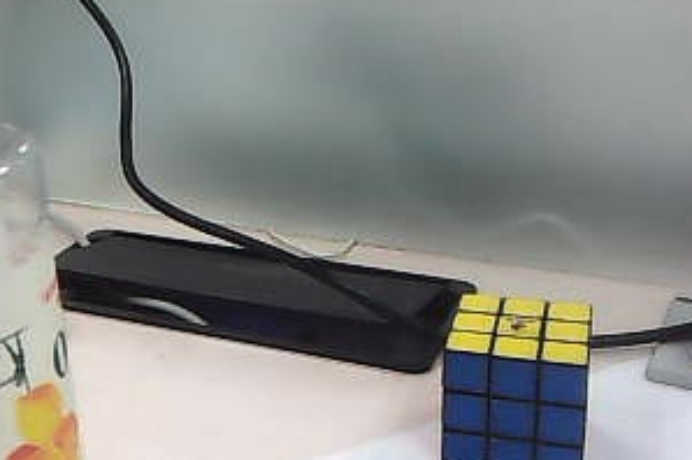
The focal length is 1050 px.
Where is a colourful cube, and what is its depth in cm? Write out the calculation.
Pixel: (514, 419)
Opposite edges: (443, 383), (587, 394)
Apparent size = sqrt((587 - 443)^2 + (394 - 383)^2) = 144 px
Physical size: about 5.6 cm
Depth = focal length * physical size / apparent size = 1050 * 5.6 / 144 = 40.8 cm
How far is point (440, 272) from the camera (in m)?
0.640
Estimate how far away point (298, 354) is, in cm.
55.7
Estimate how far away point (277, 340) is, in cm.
56.5
